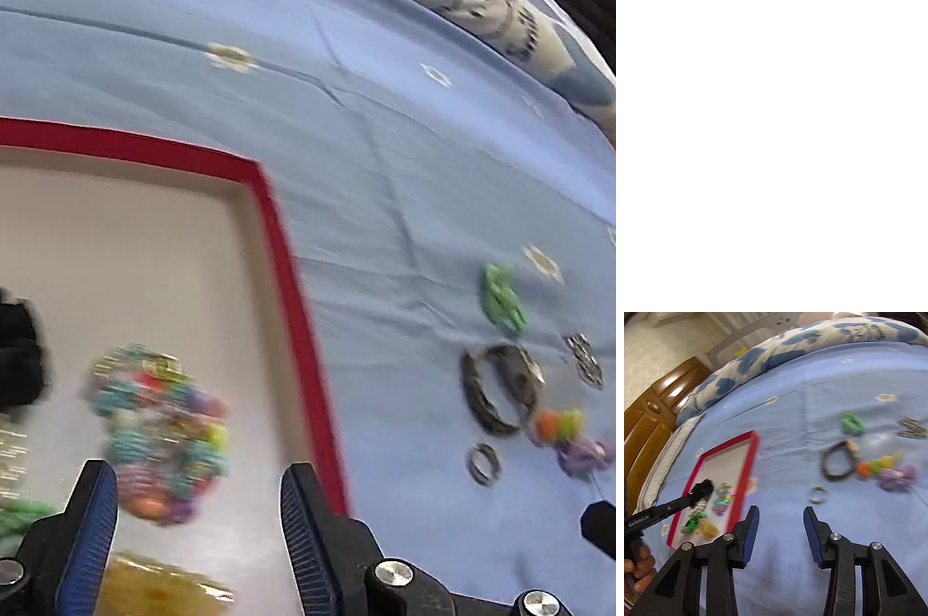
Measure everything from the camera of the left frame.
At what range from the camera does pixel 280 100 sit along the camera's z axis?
1.263 ft

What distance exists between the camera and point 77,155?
0.25 metres

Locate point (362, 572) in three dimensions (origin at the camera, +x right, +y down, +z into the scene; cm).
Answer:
(1.1, 4.5, 8.1)

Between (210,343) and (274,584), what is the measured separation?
0.11 m

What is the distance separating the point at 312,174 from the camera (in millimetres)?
345

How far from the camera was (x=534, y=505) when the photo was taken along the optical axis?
27.5 centimetres

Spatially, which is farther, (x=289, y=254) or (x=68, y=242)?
(x=289, y=254)

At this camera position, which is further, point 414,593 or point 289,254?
point 289,254

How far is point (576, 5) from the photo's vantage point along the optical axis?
1.70 m

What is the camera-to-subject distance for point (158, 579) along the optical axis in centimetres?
13.5

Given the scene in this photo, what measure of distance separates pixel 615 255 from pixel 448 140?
312mm

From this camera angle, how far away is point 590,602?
25.2cm

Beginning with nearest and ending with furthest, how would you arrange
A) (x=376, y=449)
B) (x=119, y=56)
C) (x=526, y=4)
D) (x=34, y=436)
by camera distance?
(x=34, y=436), (x=376, y=449), (x=119, y=56), (x=526, y=4)

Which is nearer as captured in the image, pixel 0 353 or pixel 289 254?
pixel 0 353

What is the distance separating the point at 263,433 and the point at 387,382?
0.278 feet

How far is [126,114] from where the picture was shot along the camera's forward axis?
0.29m

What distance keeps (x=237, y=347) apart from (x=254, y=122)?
19.0 cm

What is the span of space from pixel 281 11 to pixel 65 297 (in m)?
0.46

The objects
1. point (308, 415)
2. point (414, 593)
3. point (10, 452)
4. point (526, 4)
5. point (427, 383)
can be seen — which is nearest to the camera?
point (414, 593)

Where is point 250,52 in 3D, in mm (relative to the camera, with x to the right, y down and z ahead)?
(-41, -227, 413)

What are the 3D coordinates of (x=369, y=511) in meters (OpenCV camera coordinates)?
(0.030, 0.090, 0.217)

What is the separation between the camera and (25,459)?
157 millimetres

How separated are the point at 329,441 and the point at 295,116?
27.1 centimetres
